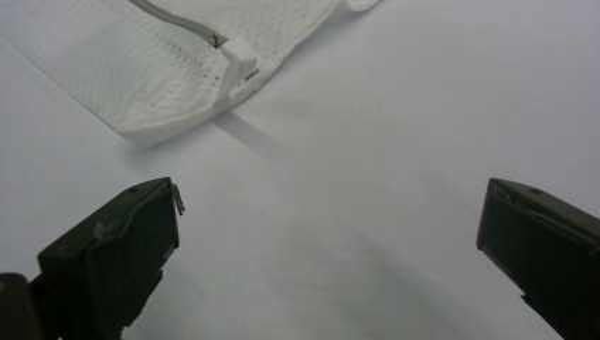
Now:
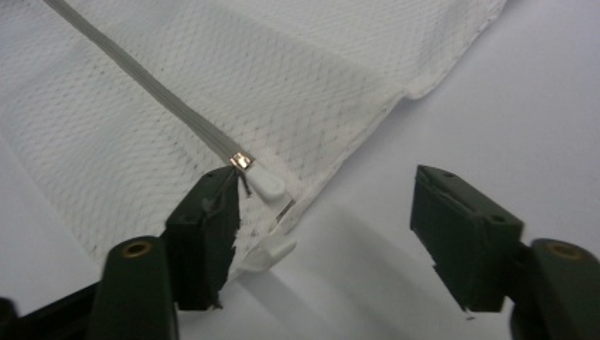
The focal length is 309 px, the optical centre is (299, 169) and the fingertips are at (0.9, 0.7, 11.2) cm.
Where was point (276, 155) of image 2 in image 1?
[245, 39]
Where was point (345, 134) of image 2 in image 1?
[298, 25]
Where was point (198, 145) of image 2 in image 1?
[182, 34]
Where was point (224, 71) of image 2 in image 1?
out of view
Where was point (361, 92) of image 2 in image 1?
out of view
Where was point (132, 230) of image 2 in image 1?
[131, 80]
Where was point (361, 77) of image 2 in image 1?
out of view
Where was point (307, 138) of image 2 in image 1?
[269, 27]
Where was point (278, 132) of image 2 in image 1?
[246, 23]
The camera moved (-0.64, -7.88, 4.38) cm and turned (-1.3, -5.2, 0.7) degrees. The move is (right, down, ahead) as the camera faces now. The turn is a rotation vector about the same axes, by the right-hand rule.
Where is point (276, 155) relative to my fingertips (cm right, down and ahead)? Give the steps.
Match in image 1: (245, 39)
Lens distortion: small
Without the rotation = (245, 39) rotated by (1.3, 5.2, -0.7) degrees = (272, 33)
Shift in y = 33 − 155 = -122 px
Pixels from centre = 33 − 169 = -136 px
Depth = (focal length × move down − pixels from centre × move ahead) / shift = (309 × (-7.88) − (-136) × 4.38) / (-122) = (-2434.92 − (-595.68)) / (-122) = -1839.24 / (-122) = 15.1 cm
Right of the camera = (x − centre x) × depth / focal length = (276 − 299) × 15.1 / 309 = -1.1 cm
Down from the camera = (y − centre y) × depth / focal length = (155 − 169) × 15.1 / 309 = -0.7 cm
Offset = (right, down, depth) − fingertips = (-1.1, -0.7, 15.1) − (0.9, 0.7, 11.2) = (-2.0, -1.4, 3.9) cm
Between the fingers? no
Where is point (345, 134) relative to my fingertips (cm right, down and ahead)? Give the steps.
Match in image 1: (298, 25)
Lens distortion: small
Without the rotation = (298, 25) rotated by (1.3, 5.2, -0.7) degrees = (324, 16)
Shift in y = 16 − 134 = -118 px
Pixels from centre = 16 − 169 = -153 px
Depth = (focal length × move down − pixels from centre × move ahead) / shift = (309 × (-7.88) − (-153) × 4.38) / (-118) = (-2434.92 − (-670.14)) / (-118) = -1764.78 / (-118) = 15.0 cm
Right of the camera = (x − centre x) × depth / focal length = (345 − 299) × 15.0 / 309 = 2.2 cm
Down from the camera = (y − centre y) × depth / focal length = (134 − 169) × 15.0 / 309 = -1.7 cm
Offset = (right, down, depth) − fingertips = (2.2, -1.7, 15.0) − (0.9, 0.7, 11.2) = (1.3, -2.4, 3.8) cm
Between the fingers? no
